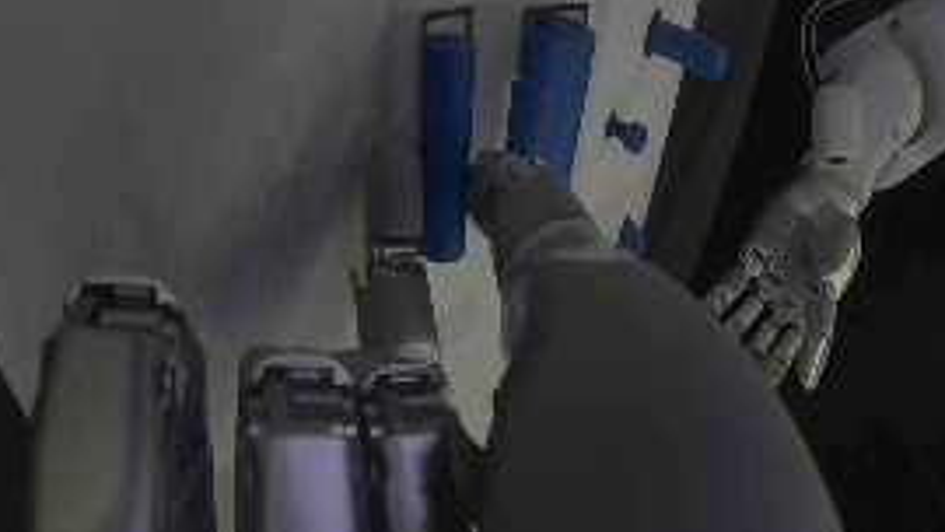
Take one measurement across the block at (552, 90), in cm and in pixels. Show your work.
Actual span: about 2.4 cm
Opposite edges: (512, 84), (585, 96)
Span in the image = sqrt((585 - 512)^2 + (96 - 84)^2) = 74 px
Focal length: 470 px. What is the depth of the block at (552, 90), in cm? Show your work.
Distance from the camera = focal length * actual span / span in the image = 470 * 2.4 / 74 = 15.2 cm
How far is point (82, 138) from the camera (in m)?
0.074
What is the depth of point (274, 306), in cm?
13.2
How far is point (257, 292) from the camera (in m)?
0.125
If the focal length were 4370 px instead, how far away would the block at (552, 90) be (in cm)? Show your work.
Distance from the camera = focal length * actual span / span in the image = 4370 * 2.4 / 74 = 141.7 cm
